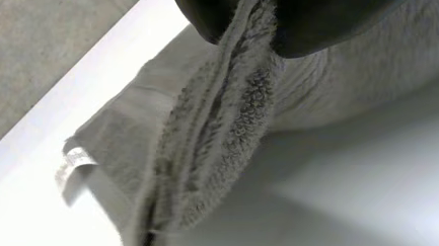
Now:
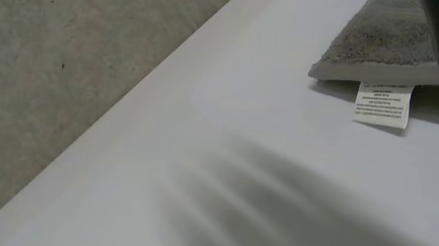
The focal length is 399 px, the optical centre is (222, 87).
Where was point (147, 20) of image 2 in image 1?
[76, 4]
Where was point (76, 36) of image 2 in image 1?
[3, 23]
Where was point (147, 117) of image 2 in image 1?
[87, 96]
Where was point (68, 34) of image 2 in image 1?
out of view
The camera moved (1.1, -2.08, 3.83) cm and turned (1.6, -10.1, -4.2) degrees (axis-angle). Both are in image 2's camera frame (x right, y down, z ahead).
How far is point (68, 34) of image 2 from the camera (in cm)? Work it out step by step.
In image 1: out of view, so can't triangulate
Estimated depth ≈ 60.9 cm
